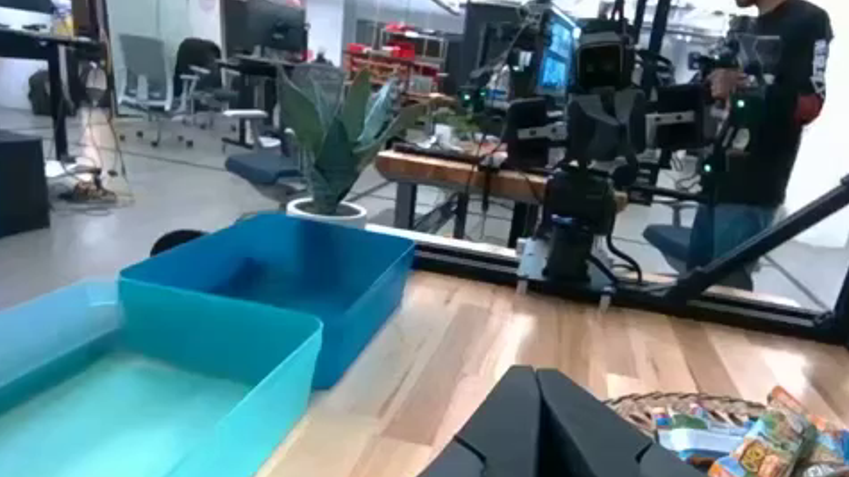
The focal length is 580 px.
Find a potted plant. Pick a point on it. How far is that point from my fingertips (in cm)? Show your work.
Where the fingertips would meet: at (544, 399), depth ≈ 11.0 cm
Potted plant: at (340, 125), depth ≈ 66.5 cm
Forward = object depth − fingertip depth = 66.5 − 11.0 = 55.5 cm
Right of the fingertips ≈ -18.3 cm
Down from the fingertips ≈ -21.7 cm
Total distance = √(forward² + right² + down²) = √(55.5² + (-18.3)² + (-21.7)²) = 62.3 cm
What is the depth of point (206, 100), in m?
4.235
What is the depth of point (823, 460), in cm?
40.4
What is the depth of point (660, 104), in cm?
58.1
